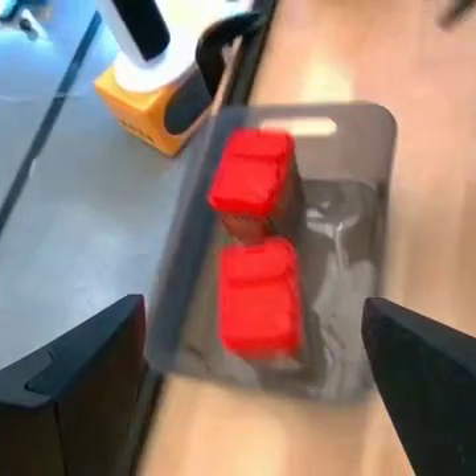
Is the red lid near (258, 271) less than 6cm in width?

yes

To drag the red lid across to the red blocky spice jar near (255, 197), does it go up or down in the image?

up

